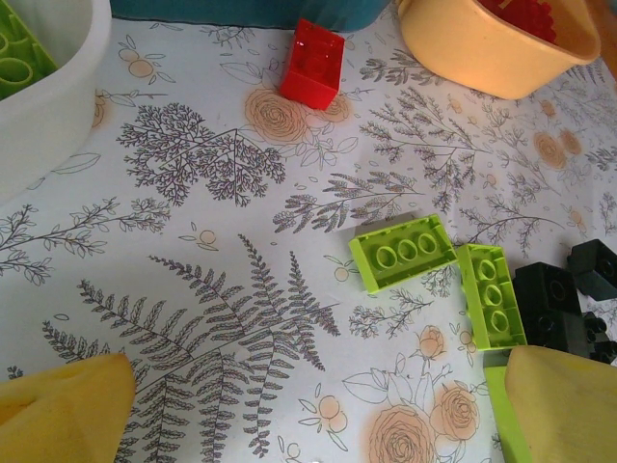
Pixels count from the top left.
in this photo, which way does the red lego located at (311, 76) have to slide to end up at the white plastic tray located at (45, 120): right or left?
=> left
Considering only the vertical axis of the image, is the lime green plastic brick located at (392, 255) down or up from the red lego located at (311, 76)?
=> down
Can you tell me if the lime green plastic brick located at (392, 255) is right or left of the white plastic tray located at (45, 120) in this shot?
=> right
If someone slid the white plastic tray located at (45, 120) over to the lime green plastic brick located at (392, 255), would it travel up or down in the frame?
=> down
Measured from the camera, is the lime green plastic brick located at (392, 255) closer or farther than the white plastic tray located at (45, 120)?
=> farther
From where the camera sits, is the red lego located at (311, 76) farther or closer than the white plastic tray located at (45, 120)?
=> farther
